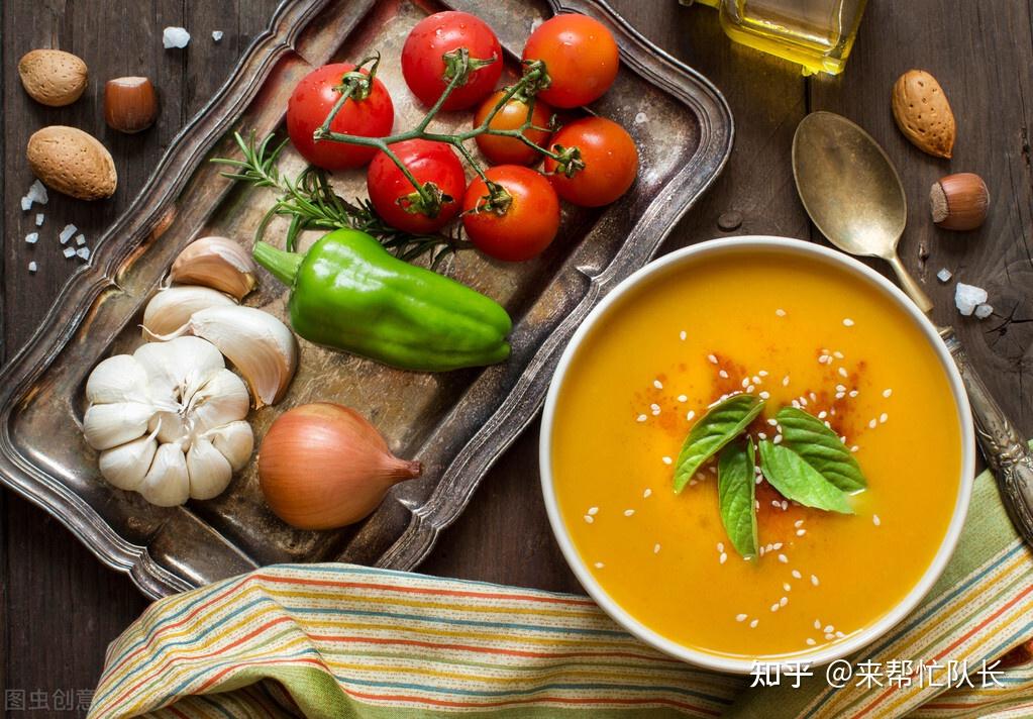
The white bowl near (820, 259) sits 47.0 cm from the camera.
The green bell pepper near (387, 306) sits 50.3 cm from the camera.
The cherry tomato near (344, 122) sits 49.5 cm from the camera.
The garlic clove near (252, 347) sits 50.4 cm from the camera.
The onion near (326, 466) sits 49.4 cm from the camera.
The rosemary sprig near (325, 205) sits 51.3 cm from the camera.
